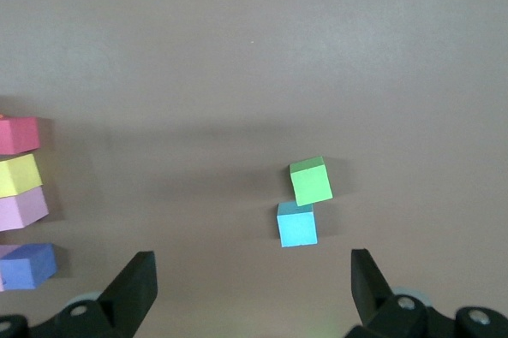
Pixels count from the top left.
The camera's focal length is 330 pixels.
the green cube at [309, 173] side relative to gripper (left/right): right
end effector lateral offset to the light blue block at [295, 220]: right 5 cm
